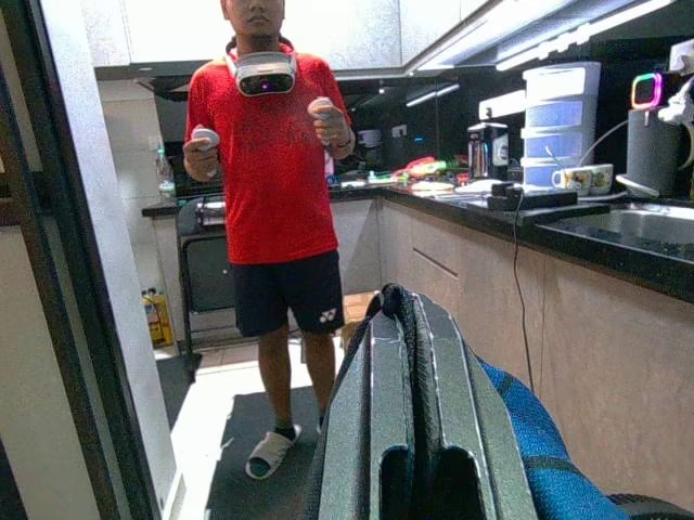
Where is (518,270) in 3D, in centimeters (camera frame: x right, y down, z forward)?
(39.0, 2.1, 104.7)

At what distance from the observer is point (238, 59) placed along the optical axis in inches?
45.48

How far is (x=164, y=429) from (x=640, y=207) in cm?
139.4

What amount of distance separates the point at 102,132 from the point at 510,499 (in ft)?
4.018

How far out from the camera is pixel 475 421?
0.071 m

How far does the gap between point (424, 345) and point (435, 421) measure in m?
0.017

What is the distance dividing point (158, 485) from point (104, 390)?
0.350 m

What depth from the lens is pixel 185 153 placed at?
3.471 ft

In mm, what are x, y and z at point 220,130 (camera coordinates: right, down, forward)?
(-351, -349, 1188)

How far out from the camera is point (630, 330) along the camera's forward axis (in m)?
0.729

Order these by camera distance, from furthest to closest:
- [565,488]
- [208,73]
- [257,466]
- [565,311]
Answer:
[257,466]
[208,73]
[565,311]
[565,488]

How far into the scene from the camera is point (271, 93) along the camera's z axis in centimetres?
116.5

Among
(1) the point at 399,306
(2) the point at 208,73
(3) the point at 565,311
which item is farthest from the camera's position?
(2) the point at 208,73

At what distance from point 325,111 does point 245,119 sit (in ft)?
0.738

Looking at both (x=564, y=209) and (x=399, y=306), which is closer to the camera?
(x=399, y=306)

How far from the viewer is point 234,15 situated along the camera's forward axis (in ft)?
3.701

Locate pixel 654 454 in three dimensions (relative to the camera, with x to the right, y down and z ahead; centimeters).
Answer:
(47.9, 30.6, 70.9)

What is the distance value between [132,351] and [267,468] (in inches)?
22.17

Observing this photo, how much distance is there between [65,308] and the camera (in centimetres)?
88.1

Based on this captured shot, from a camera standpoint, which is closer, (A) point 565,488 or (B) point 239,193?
(A) point 565,488

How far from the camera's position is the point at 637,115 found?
1.217m

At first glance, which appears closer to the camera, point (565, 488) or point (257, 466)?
point (565, 488)

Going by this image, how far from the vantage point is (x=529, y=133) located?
1.472m
